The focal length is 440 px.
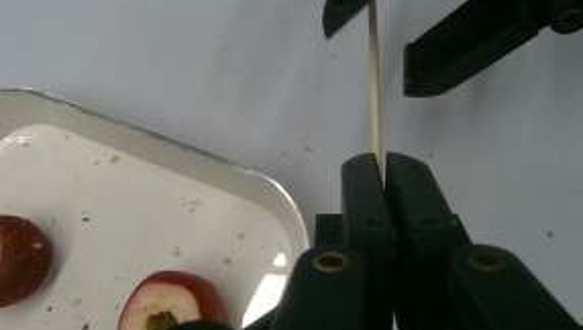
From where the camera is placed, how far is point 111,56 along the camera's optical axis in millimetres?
195

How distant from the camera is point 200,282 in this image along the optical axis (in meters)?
0.142

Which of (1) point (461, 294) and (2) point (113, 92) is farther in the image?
(2) point (113, 92)

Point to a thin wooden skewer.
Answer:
(374, 74)

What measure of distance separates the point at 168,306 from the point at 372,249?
3.33 inches

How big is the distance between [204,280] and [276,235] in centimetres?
2.8

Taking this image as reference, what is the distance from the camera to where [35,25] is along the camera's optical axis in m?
0.208

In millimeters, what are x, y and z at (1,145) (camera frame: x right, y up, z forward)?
(-115, 8, 188)

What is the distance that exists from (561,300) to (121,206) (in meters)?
0.156

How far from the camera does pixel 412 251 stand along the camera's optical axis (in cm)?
7.2

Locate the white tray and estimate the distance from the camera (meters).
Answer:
(155, 139), 0.157 meters

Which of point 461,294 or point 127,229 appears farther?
point 127,229

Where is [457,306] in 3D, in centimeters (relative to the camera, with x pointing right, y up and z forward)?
(2.5, -2.1, 6.4)

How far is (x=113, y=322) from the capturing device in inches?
6.22

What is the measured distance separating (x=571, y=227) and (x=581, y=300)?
0.024 metres

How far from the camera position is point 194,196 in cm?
16.6

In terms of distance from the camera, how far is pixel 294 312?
5.9cm

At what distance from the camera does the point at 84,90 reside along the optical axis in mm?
193

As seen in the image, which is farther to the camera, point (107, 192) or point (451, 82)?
point (107, 192)
